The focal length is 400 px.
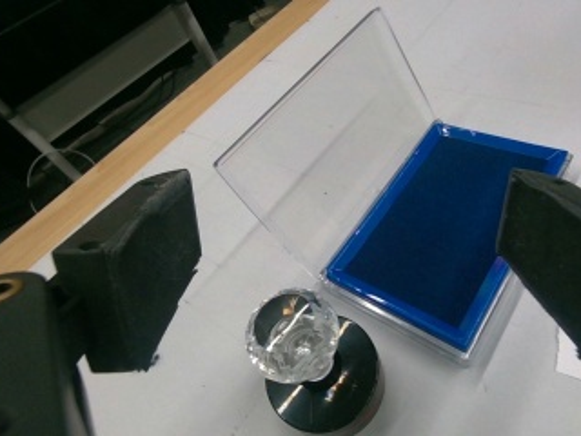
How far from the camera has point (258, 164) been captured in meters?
0.201

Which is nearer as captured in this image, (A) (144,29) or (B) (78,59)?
(B) (78,59)

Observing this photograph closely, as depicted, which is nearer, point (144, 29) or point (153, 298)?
point (153, 298)

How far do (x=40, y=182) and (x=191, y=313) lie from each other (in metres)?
1.584

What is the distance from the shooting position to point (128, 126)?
1.685 m

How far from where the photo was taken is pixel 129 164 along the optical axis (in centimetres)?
41.1

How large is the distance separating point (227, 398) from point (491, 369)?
0.432 feet

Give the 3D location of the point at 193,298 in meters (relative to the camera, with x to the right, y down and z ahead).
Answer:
(-0.061, 0.051, 0.258)

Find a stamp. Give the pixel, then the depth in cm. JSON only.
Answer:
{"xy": [313, 356], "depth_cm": 13.8}

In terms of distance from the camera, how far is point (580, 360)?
0.527 feet

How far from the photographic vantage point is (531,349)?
171mm

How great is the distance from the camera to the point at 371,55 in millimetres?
227

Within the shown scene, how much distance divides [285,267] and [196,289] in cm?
6.1

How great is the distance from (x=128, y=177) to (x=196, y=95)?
0.129 m

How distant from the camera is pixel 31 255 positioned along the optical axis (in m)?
0.373

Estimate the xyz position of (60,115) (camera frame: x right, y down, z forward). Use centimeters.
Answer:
(-83.3, -37.5, 152.0)

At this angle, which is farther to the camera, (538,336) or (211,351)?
(211,351)

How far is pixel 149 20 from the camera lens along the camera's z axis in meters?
1.613
